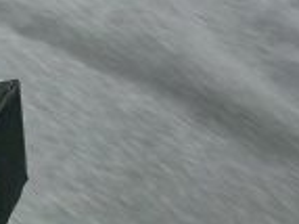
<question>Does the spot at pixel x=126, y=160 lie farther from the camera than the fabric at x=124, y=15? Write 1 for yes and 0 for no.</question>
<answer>0</answer>
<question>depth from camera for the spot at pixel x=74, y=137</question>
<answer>Somewhere near 18.9 cm.</answer>
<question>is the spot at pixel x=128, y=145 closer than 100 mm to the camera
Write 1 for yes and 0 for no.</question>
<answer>0</answer>
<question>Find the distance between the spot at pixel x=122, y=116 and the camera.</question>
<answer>That's 19.6 cm.</answer>
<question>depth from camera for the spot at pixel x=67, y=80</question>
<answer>About 20.1 cm.</answer>
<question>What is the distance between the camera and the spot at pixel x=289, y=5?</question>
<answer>Estimated at 22.6 cm.</answer>
